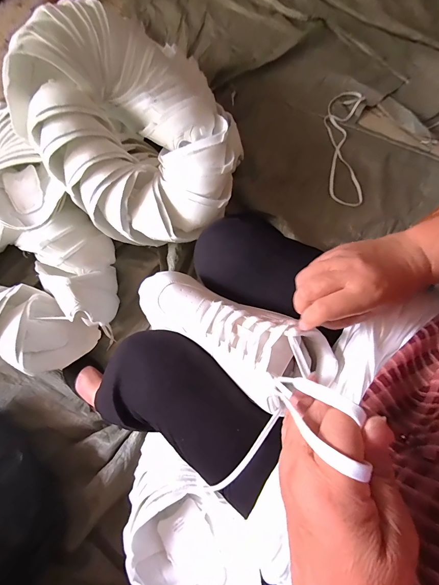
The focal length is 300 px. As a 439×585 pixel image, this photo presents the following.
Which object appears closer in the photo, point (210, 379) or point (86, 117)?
point (210, 379)

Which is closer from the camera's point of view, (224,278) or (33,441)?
(224,278)

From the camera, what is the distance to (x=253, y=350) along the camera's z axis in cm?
32.3

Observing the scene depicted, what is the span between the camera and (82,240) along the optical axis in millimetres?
765

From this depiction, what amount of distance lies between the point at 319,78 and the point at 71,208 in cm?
90.4

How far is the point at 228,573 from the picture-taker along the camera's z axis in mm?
433

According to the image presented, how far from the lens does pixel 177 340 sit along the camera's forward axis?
37.4cm

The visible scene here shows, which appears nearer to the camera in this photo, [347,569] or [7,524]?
[347,569]

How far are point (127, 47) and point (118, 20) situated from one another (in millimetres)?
51

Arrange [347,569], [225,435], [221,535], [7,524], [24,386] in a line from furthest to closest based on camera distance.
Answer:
[24,386]
[7,524]
[221,535]
[225,435]
[347,569]

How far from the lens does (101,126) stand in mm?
688

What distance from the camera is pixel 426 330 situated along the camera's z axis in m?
0.33

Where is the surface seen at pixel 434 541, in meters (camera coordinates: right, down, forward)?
(0.124, 0.146, 0.179)

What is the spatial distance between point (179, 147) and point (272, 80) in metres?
0.52

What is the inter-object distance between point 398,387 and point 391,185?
868 mm

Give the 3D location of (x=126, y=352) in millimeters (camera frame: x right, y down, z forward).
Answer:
(-115, 74, 364)

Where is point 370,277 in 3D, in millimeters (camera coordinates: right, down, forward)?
(130, -13, 274)

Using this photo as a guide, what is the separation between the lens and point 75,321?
0.77m

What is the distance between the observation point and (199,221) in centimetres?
71.5

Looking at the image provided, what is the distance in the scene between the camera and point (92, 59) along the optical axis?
64.6 cm

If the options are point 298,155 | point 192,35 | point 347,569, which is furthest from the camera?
point 192,35

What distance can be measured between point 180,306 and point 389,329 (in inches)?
9.05

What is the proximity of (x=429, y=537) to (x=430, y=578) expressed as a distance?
2.0cm
